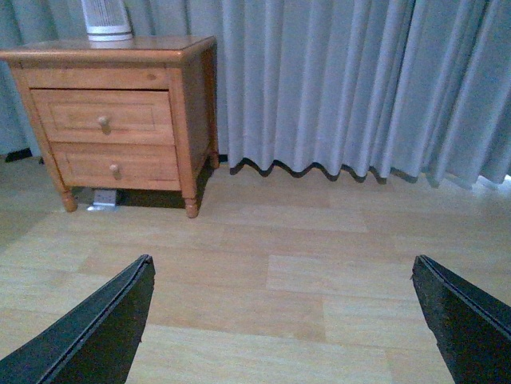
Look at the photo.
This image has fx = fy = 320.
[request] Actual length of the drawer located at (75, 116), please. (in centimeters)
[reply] It's about 36.4 centimeters long.
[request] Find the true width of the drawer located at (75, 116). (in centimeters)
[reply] Close to 14.3 centimeters.
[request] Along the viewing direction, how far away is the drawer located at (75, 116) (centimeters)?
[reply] It's about 85.1 centimeters away.
